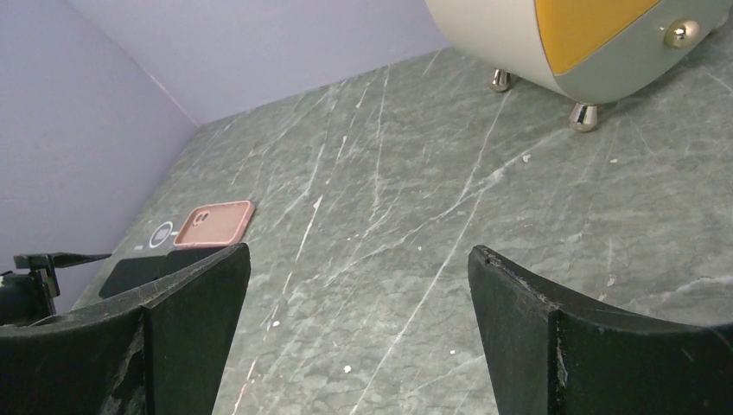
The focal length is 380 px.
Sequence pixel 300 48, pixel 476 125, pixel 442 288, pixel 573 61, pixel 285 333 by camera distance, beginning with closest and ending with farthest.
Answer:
pixel 573 61 → pixel 442 288 → pixel 285 333 → pixel 476 125 → pixel 300 48

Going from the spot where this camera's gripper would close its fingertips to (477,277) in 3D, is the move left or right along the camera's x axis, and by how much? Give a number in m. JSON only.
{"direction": "right", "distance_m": 0.043}

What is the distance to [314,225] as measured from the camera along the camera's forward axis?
0.477 metres

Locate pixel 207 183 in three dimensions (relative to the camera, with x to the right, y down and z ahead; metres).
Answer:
(-0.312, -0.041, 0.700)

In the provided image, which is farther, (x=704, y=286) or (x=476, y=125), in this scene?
(x=476, y=125)

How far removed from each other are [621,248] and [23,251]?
872 mm

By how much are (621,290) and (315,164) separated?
412mm

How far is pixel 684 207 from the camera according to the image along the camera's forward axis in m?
0.280

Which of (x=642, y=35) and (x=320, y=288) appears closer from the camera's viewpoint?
(x=642, y=35)

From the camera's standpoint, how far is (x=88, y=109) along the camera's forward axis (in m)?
0.740

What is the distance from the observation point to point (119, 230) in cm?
76.8

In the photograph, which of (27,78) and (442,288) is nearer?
(442,288)

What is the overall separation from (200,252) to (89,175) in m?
0.374

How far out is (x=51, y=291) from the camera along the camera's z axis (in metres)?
0.511

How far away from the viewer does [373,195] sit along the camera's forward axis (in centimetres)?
45.6

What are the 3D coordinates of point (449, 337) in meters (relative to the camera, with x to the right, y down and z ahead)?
(0.063, 0.108, 0.307)

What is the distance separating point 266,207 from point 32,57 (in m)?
0.546

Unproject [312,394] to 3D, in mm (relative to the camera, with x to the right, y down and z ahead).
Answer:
(-55, 170, 337)

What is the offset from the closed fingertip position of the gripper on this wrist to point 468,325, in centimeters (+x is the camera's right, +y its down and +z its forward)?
(8.4, 7.9, 15.6)

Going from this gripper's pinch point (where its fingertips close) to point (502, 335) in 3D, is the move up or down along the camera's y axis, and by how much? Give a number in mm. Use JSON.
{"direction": "down", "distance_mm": 19}

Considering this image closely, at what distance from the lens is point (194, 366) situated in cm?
10.5

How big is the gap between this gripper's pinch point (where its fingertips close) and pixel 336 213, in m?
0.323

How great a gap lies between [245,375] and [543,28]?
0.413 metres

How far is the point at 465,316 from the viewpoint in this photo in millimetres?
312

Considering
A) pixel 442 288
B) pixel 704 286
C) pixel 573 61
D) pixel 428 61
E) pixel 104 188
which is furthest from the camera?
pixel 104 188

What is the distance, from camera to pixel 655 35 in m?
0.301

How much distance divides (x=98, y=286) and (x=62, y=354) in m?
0.773
